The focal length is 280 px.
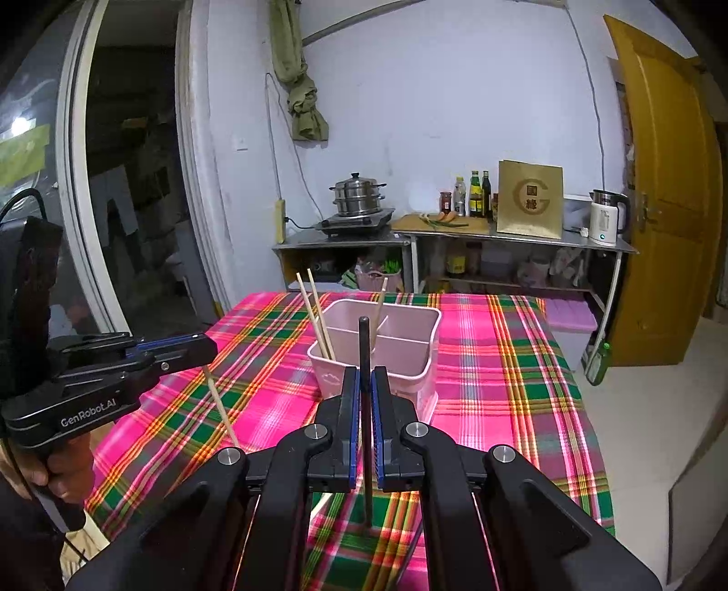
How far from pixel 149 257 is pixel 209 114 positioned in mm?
2330

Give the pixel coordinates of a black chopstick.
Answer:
(364, 346)

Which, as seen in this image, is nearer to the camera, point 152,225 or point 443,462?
point 443,462

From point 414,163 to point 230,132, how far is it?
3.296 ft

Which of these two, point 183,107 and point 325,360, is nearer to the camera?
point 325,360

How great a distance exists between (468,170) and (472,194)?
0.14m

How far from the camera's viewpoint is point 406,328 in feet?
1.17

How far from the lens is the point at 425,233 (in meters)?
1.15

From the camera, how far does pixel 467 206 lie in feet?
4.66

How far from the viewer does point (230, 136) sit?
1042 millimetres

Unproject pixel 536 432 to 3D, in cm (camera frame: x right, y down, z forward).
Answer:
(22.4, 16.4, 28.3)

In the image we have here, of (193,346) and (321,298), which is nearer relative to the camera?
(193,346)

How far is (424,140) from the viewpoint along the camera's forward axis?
1.35 m

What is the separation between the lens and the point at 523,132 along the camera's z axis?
111.3cm

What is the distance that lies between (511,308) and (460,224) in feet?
2.15

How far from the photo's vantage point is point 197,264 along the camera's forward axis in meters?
1.71

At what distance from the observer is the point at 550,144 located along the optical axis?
3.528ft

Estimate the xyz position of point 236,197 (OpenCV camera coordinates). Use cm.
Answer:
(-59.4, -50.7, 116.3)
